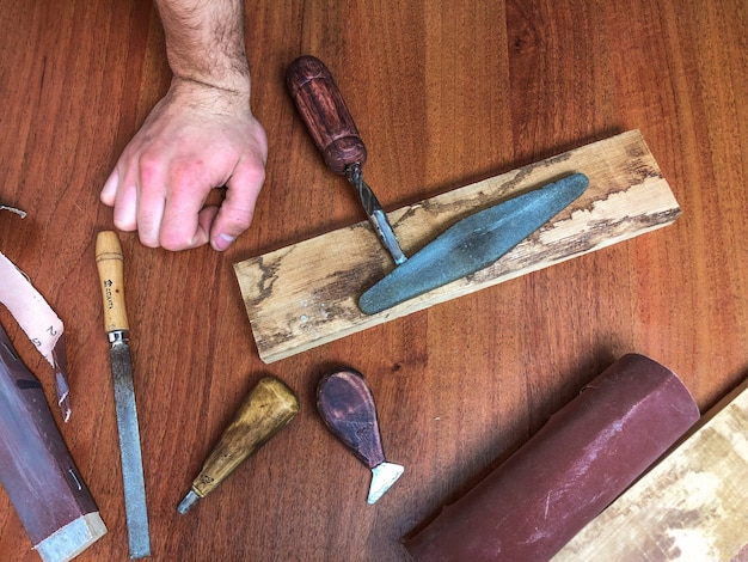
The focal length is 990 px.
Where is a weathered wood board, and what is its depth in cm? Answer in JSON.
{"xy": [356, 256], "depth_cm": 71.9}
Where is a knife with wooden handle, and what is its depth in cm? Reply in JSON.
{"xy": [356, 425], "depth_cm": 69.9}
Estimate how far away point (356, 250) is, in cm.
72.0
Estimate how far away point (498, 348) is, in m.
0.73
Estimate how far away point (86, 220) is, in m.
0.75
